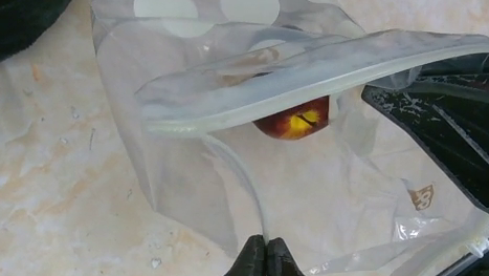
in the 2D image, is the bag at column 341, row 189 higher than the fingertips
yes
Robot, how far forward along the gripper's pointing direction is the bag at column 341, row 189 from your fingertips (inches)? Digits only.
7.8
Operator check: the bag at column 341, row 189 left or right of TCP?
right
